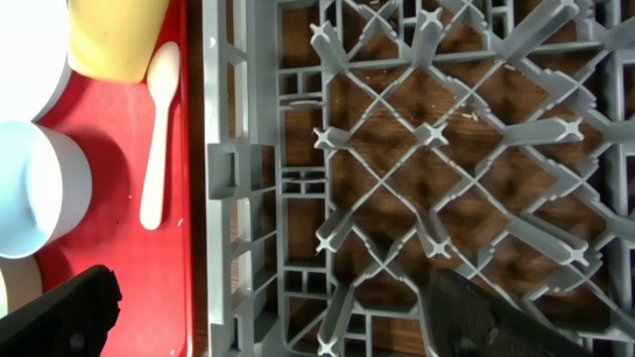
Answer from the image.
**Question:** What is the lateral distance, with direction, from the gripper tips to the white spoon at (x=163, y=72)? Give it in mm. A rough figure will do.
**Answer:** For the white spoon: 91 millimeters to the left.

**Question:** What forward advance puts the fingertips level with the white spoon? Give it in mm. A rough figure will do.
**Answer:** Roughly 240 millimeters ahead of the tips.

